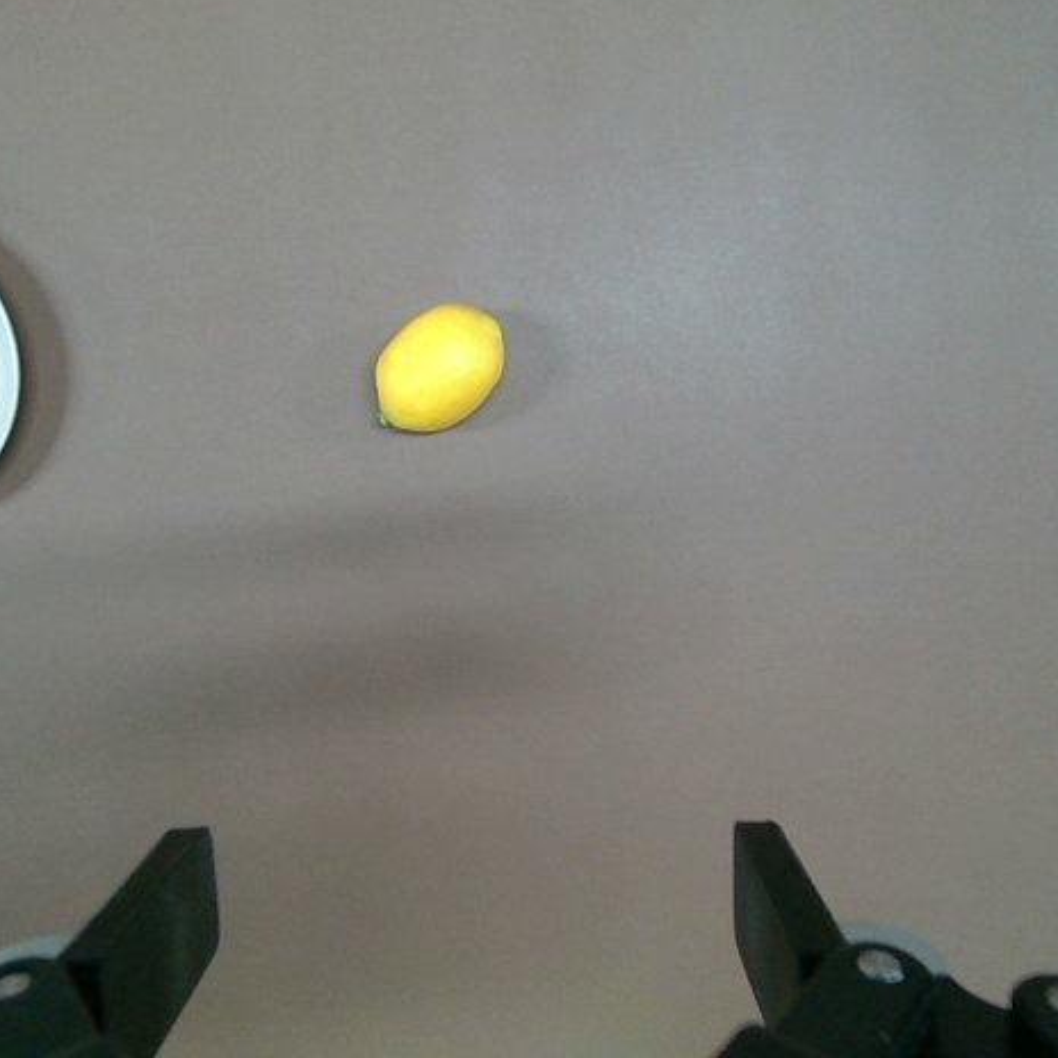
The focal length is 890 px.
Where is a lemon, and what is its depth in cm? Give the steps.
Position in the image: (441, 368)
Opposite edges: (377, 368), (502, 368)
Span in pixels = 502 − 377 = 125 px
True span ≈ 7.2 cm
Distance = focal length × true span / span in pixels = 890 × 7.2 / 125 = 51.3 cm
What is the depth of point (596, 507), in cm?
57.1
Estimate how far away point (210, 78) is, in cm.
53.5
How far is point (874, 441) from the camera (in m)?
0.562
